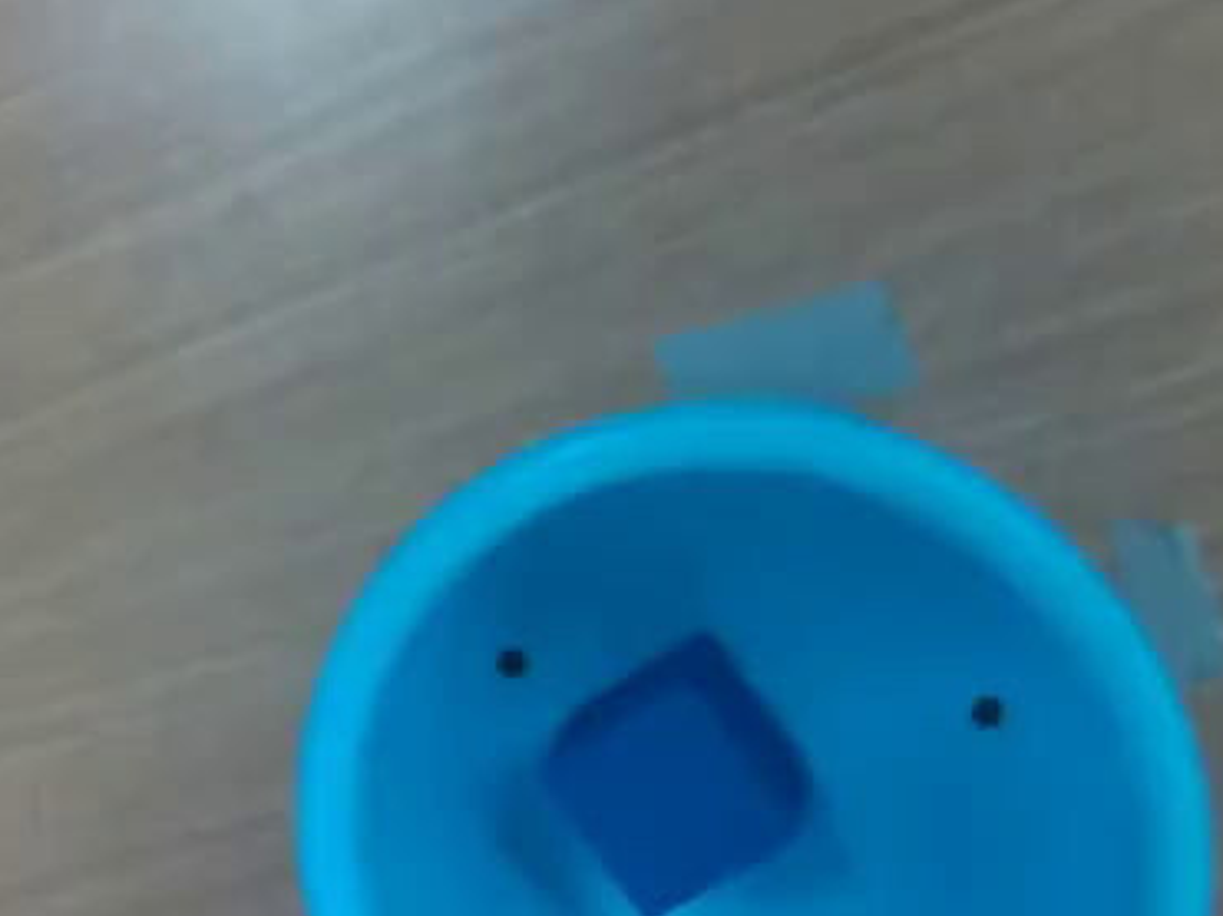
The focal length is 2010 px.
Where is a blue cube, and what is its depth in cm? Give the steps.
Pixel: (675, 772)
Edges: (614, 688), (741, 869)
Apparent size = sqrt((741 - 614)**2 + (869 - 688)**2) = 221 px
Actual size ~ 3.1 cm
Distance = focal length * actual size / apparent size = 2010 * 3.1 / 221 = 28.2 cm
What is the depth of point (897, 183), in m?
0.28
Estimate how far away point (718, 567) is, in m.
0.29
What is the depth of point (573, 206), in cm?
28.8
